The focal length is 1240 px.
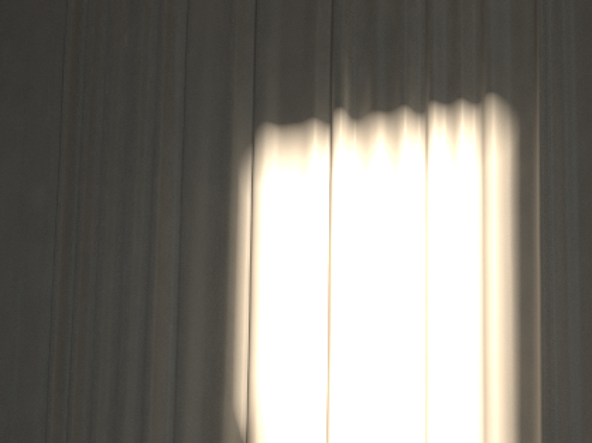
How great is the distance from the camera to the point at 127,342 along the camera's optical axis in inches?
344

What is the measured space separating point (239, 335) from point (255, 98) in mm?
1656

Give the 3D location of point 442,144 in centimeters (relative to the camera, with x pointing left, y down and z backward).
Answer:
(-95, -48, -829)

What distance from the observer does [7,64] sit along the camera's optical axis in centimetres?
982

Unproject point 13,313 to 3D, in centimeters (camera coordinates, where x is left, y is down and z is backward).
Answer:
(208, 68, -921)

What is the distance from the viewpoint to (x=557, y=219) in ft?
25.8

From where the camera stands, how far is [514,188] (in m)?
8.04

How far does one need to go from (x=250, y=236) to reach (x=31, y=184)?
6.04 ft

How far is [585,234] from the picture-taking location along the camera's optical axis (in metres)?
7.75

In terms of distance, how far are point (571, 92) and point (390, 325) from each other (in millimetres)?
1838

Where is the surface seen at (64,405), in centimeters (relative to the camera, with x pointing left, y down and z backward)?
(166, 131, -884)

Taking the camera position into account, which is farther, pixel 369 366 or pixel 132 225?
pixel 132 225

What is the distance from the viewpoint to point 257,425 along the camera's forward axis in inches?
321

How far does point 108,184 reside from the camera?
9.17 metres

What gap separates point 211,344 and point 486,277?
6.42 feet

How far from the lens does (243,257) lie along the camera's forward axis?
8.66m

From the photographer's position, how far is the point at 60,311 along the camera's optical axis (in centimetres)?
900

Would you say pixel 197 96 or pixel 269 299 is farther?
pixel 197 96

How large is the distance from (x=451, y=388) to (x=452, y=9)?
99.5 inches

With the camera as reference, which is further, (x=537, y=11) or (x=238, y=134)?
(x=238, y=134)

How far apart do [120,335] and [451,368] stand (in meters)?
2.43
